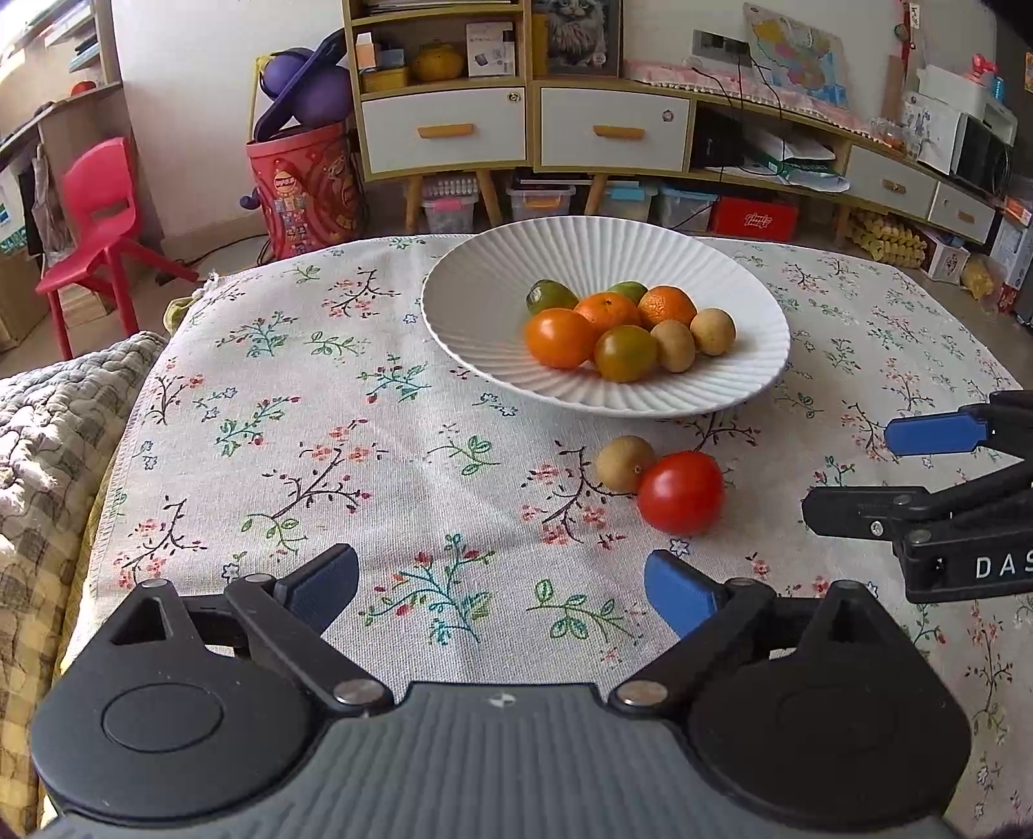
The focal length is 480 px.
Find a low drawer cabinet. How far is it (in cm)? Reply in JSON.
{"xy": [517, 130], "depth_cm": 90.8}
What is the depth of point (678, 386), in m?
0.223
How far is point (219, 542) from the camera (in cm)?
18.7
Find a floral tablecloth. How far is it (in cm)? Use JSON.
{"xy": [323, 452], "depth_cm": 22.5}
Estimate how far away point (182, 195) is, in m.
1.104
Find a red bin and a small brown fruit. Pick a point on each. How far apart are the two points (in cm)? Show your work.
Red bin: pixel (304, 188), depth ≈ 94.3 cm
Small brown fruit: pixel (625, 462), depth ≈ 19.9 cm
Gap across the image ≈ 79.0 cm
Depth gap = 94.3 - 19.9 = 74.4 cm
Total distance = sqrt(gap across the image^2 + depth gap^2) = sqrt(79.0^2 + 74.4^2) = 108.5 cm
